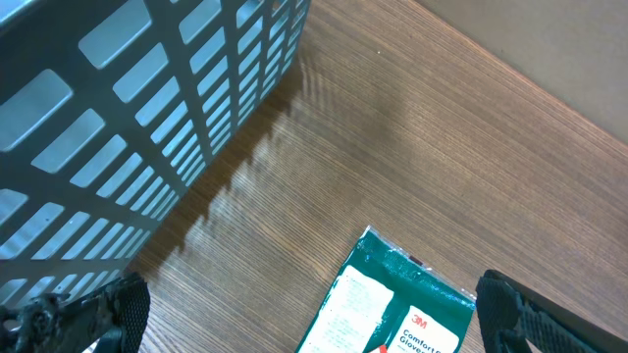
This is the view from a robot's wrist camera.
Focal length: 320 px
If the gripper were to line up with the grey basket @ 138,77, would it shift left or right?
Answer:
Left.
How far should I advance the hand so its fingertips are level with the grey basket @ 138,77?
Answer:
0.061 m.
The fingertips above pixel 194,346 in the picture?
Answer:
Yes.
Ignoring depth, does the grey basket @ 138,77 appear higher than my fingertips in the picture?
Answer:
Yes.
